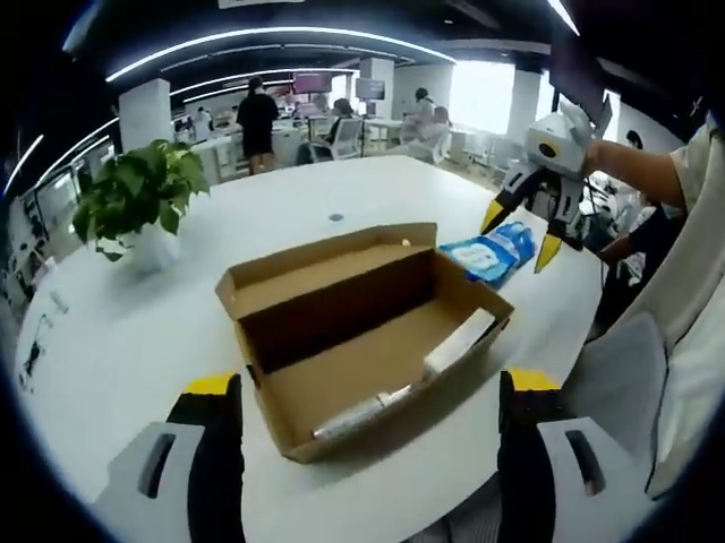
Input: distance pixel (x=569, y=336) and the blue soft pack @ (x=489, y=255)
Give it in inches. Digits only.
Output: 9.3
Input: distance the shoe box @ (x=363, y=328) and the white table @ (x=170, y=307)
Give it in inches. Digits only.
Output: 14.3
Input: distance pixel (x=303, y=87) and pixel (x=374, y=214)
Give it in inches. Digits only.
Output: 119.5
Input: distance pixel (x=249, y=256) and pixel (x=169, y=222)
Give it in inches. Digits only.
Output: 7.6
Input: distance pixel (x=310, y=385) and pixel (x=503, y=129)
Give it in inches. Digits only.
Output: 208.3
Input: Pick the nearer of the blue soft pack @ (x=489, y=255) and the white table @ (x=170, y=307).
Output: white table
Input: Which of pixel (x=503, y=129) or the shoe box @ (x=363, y=328) is the shorter distance from the camera?
Output: shoe box @ (x=363, y=328)
Input: Pixel (x=303, y=87) — depth? Give it in inches. Digits only.
Output: 94.9
